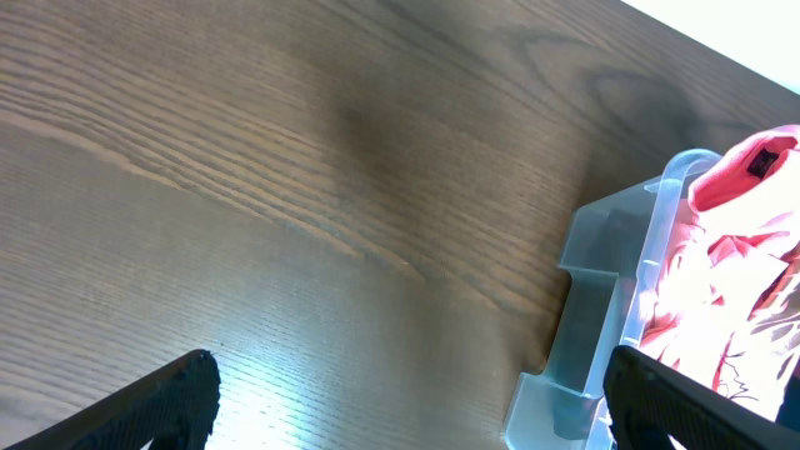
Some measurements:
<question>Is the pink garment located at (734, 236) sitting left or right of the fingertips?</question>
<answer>right</answer>
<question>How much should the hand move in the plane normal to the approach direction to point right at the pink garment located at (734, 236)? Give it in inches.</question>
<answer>right: 8.2 inches, down: 1.7 inches</answer>
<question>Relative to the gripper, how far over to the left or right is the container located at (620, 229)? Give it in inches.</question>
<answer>right: 6.9 inches</answer>
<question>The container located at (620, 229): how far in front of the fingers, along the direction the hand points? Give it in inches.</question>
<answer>8.6 inches</answer>
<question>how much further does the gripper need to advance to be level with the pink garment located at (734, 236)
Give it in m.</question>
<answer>0.152 metres</answer>
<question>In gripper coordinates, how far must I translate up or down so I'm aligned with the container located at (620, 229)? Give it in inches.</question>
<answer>down: 2.8 inches</answer>
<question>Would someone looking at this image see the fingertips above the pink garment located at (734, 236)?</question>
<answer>no</answer>
